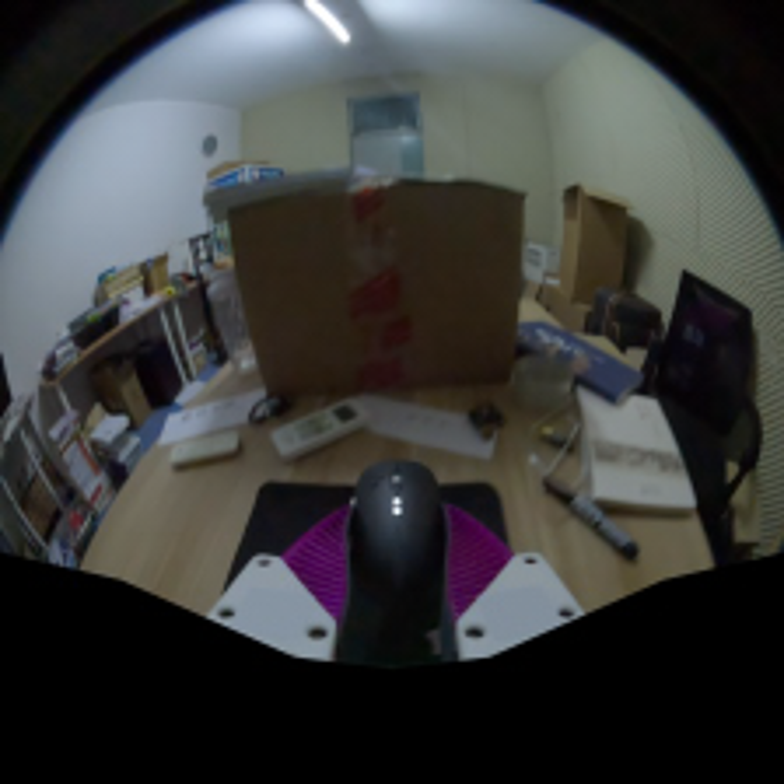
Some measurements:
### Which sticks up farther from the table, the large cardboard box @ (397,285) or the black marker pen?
large cardboard box

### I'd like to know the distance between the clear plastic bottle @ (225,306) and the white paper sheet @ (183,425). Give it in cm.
22.4

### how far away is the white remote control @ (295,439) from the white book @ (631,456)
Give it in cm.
43.3

